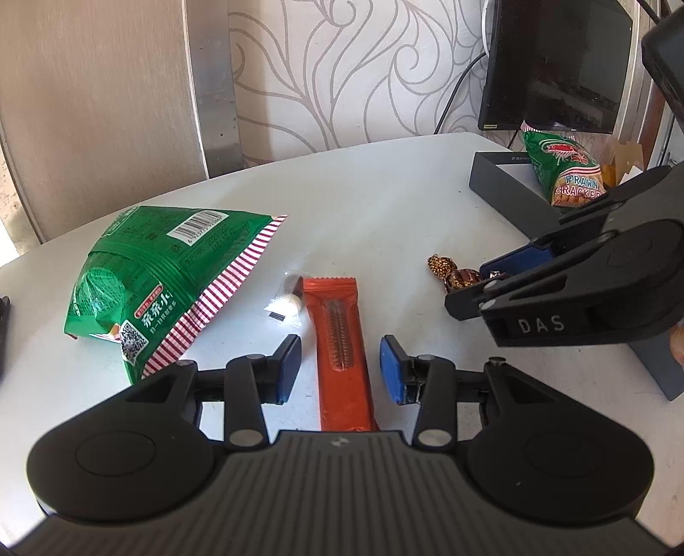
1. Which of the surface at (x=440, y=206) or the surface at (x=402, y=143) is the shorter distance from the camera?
surface at (x=440, y=206)
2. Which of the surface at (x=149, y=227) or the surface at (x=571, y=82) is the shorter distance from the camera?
surface at (x=149, y=227)
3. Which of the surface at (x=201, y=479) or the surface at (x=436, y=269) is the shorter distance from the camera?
surface at (x=201, y=479)
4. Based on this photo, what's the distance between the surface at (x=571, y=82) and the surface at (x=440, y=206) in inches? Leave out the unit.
28.8
